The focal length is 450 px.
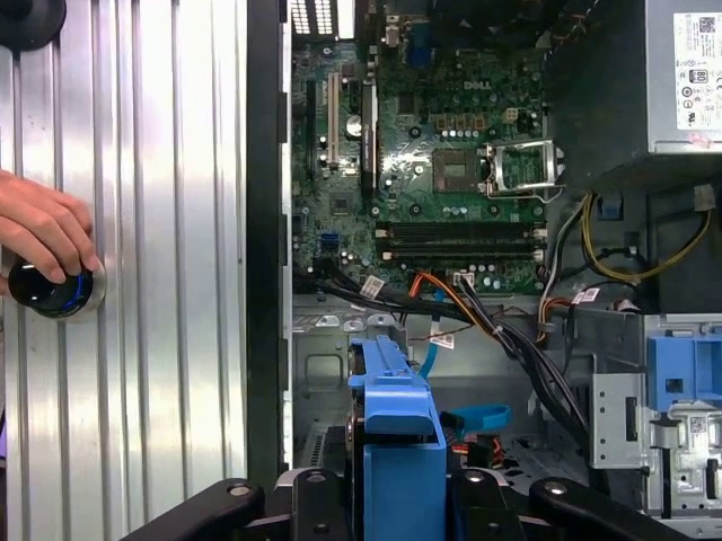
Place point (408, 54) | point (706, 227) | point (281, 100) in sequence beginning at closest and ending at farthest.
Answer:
point (281, 100) < point (706, 227) < point (408, 54)

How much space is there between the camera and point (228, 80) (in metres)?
0.449

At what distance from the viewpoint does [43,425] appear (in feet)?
1.432

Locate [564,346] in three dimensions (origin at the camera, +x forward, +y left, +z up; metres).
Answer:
(0.370, -0.171, -0.059)

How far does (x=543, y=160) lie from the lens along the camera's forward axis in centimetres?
42.6

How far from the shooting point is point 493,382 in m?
0.440

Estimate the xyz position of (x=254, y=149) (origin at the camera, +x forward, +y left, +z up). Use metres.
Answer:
(0.270, 0.063, 0.076)

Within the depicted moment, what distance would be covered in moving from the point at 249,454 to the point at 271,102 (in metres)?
0.212

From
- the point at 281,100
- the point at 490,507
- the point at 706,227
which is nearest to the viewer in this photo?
the point at 490,507

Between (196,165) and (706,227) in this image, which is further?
(196,165)

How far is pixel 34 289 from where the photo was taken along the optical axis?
39.3 cm

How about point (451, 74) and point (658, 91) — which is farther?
point (451, 74)

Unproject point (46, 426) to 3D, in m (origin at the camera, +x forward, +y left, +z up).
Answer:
(0.436, 0.307, -0.149)

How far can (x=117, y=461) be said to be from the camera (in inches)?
17.25

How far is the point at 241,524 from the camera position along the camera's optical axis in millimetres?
100

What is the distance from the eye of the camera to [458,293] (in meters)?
0.391

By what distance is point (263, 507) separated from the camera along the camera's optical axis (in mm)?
106

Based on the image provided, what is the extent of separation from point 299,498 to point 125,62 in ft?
1.616

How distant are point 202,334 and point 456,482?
0.377m

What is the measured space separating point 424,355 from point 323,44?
310 mm

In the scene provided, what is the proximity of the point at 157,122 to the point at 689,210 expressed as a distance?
1.648 ft

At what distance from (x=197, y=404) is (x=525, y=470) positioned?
0.309 meters
